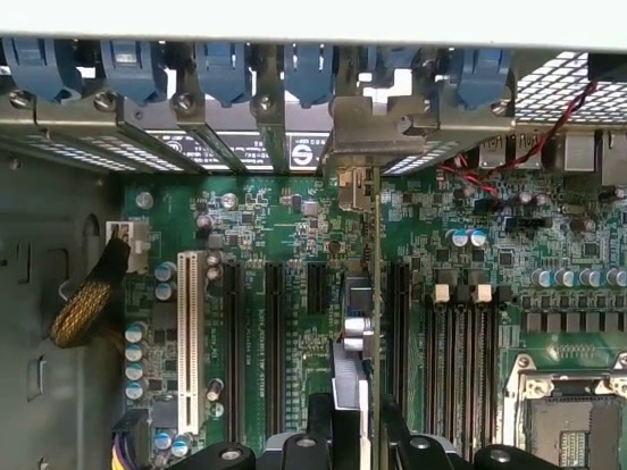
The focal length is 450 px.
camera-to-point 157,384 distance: 0.221 metres
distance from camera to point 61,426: 0.177 metres
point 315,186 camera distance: 0.225 metres
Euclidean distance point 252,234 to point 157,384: 0.088 metres
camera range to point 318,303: 0.221 metres
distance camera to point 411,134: 0.115 metres
